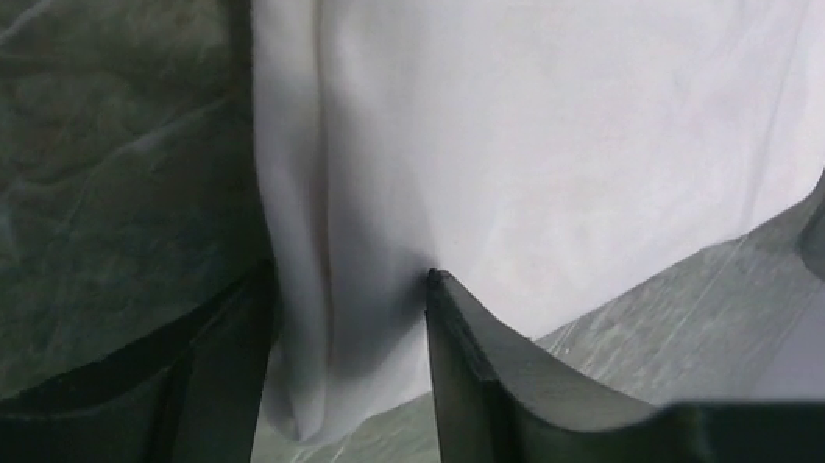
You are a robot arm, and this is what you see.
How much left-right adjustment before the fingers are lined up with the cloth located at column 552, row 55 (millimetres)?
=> 50 millimetres to the right
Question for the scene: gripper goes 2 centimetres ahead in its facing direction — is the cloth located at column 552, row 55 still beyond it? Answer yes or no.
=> yes
